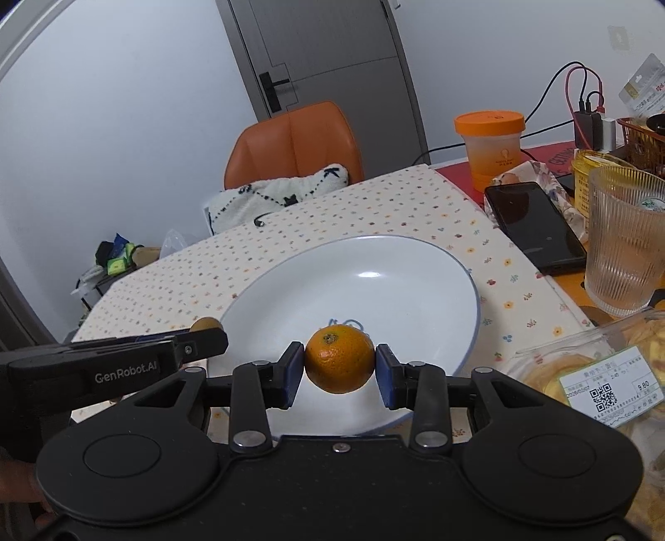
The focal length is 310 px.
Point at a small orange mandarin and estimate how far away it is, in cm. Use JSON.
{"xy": [340, 358], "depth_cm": 12.4}
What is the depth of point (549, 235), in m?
0.259
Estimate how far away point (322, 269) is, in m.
0.306
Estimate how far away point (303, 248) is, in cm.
40.9
